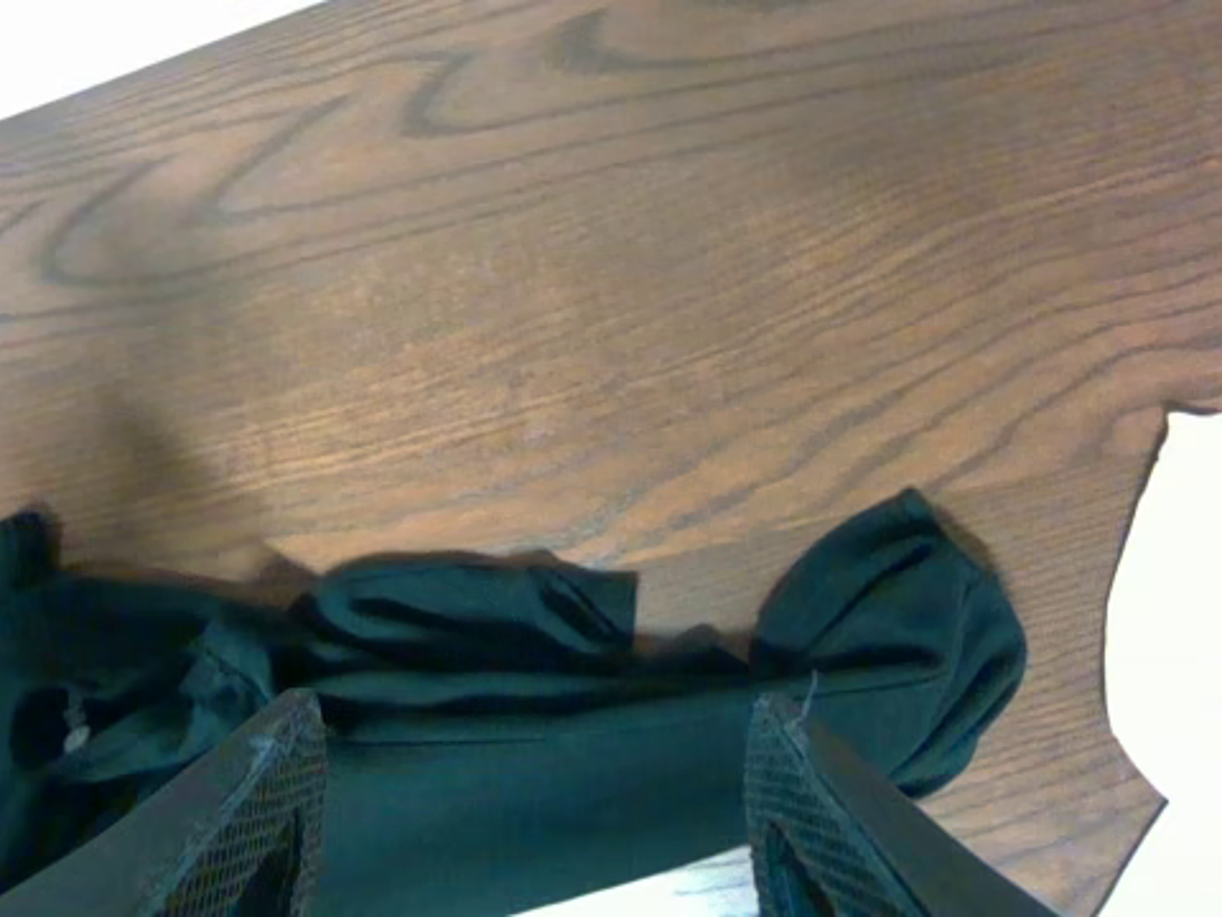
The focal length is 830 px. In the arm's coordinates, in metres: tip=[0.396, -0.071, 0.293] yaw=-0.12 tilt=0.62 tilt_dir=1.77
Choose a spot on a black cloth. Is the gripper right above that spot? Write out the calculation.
Black cloth: pixel (535, 747)
Going straight down, the gripper lands at: (680, 629)
Error right in the picture ~ -0.066 m
Error up in the picture ~ -0.054 m
Picture right, in the arm's axes = (cos(yaw), sin(yaw)) = (cos(-0.12), sin(-0.12)) = (0.993, -0.120)
Picture up, in the arm's axes = (-sin(yaw), cos(yaw)) = (0.120, 0.993)
Move = error right * picture right + error up * picture up = -0.066 * (0.993, -0.120) + (-0.054) * (0.120, 0.993) = (-0.072, -0.046) m
Target = tip + move = (0.396, -0.071) + (-0.072, -0.046) = (0.324, -0.117) m
Length of the move = sqrt((-0.072)**2 + (-0.046)**2) = 0.085 m
Lined up (within 0.02 m)? 0.085 >= 0.02, so no
